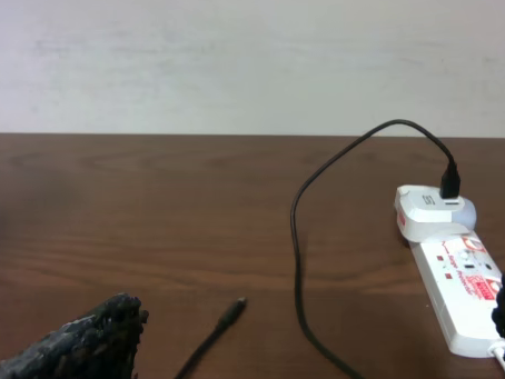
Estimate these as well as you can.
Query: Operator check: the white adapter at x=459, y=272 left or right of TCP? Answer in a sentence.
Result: Relative to the gripper, the white adapter at x=459, y=272 is on the right.
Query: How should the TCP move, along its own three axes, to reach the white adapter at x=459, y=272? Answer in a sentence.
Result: The fingertips will meet the white adapter at x=459, y=272 after a gripper-frame move of 0.123 metres right, 0.113 metres down and 0.161 metres forward.
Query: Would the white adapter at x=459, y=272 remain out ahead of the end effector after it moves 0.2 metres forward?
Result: no
